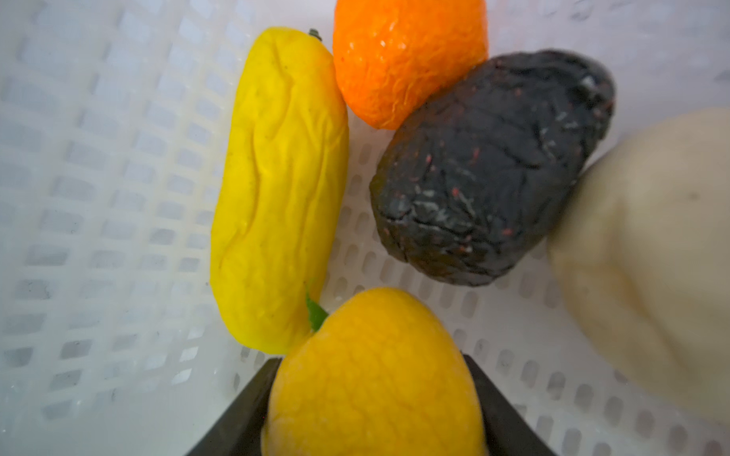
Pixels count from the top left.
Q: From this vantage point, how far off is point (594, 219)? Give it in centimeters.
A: Approximately 6.7 cm.
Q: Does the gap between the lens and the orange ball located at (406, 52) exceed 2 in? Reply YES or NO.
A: YES
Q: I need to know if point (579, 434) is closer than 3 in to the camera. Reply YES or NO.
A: NO
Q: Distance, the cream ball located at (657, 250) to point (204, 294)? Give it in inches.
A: It's about 6.2 in.
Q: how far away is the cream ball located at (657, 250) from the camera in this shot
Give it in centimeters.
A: It's about 5.4 cm away.
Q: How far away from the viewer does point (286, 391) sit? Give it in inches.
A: Point (286, 391) sits about 2.6 in away.
